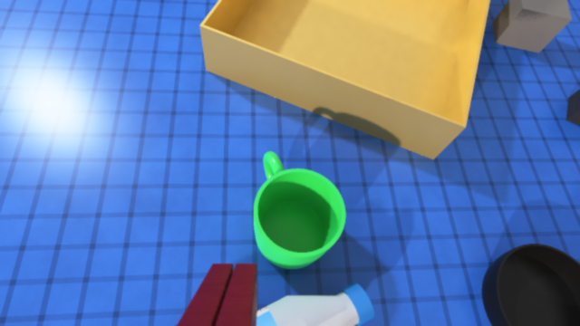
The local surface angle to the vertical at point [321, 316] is 63 degrees.
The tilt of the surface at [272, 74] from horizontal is 90 degrees.
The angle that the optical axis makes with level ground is 62 degrees.
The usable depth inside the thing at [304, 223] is 6.0 cm.
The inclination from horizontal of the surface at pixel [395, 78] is 0 degrees.
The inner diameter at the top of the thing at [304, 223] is 6.8 cm.
